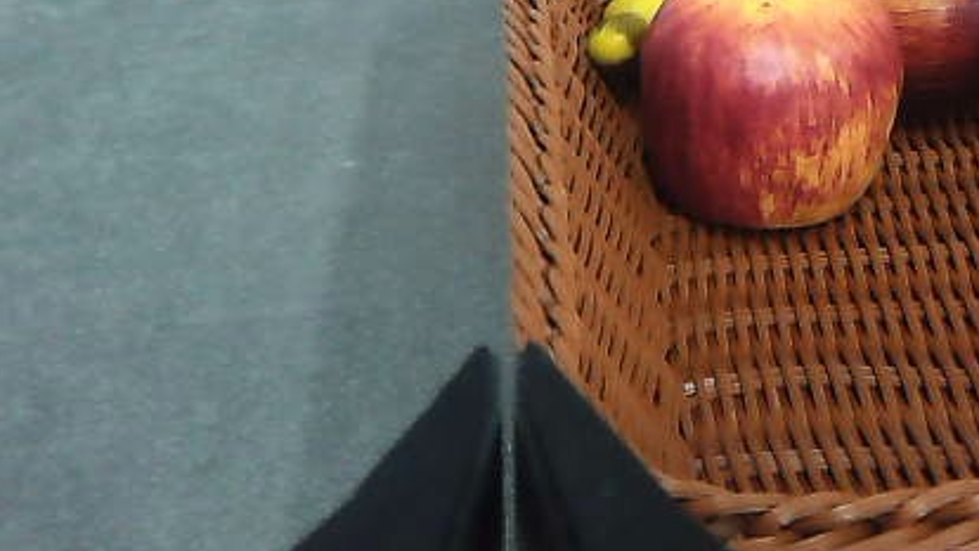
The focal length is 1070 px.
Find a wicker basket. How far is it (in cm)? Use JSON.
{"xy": [968, 389], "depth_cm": 25.2}
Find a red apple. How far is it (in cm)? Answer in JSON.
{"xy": [772, 57], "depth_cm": 26.7}
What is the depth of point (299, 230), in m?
0.340
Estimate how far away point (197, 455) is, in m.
0.268
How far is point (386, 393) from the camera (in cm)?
27.9
